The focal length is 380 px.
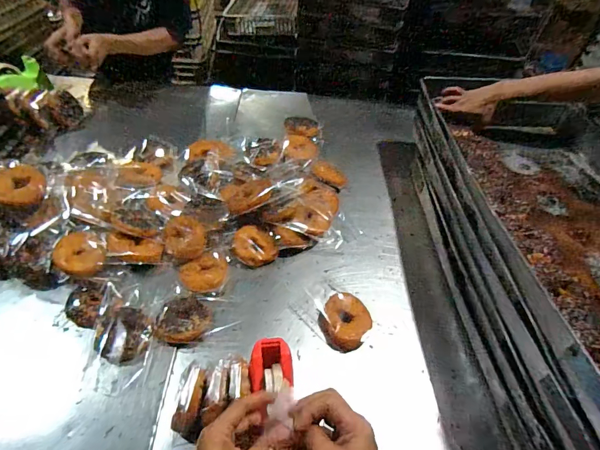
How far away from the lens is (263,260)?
0.817 m

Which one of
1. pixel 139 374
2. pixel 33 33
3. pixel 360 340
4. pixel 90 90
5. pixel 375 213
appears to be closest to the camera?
pixel 139 374

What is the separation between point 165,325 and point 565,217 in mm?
784

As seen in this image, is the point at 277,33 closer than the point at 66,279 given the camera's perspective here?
No

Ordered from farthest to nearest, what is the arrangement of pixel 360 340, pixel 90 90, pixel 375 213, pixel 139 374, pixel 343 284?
pixel 90 90, pixel 375 213, pixel 343 284, pixel 360 340, pixel 139 374

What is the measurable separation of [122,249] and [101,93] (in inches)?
25.06

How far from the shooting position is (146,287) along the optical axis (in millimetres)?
751

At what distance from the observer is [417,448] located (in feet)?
2.074

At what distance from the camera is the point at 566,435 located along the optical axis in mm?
510

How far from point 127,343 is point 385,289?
514mm

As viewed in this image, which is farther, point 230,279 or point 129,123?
point 129,123

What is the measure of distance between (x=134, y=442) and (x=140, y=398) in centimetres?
6.6

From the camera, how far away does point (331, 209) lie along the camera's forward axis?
0.911 m

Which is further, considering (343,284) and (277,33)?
(277,33)

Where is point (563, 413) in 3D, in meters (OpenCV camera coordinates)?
(0.353, 0.253, 0.514)

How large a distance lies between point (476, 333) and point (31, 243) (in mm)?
876

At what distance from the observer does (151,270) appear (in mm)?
780

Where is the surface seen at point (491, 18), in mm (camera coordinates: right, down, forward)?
(610, -659, 1225)

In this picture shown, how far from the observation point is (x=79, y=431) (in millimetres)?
593

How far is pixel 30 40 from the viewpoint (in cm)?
164.0

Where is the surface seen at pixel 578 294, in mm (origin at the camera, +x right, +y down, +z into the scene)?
(427, 106, 591)

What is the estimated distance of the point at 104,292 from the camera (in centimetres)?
71.1

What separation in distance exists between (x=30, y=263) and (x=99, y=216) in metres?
0.151
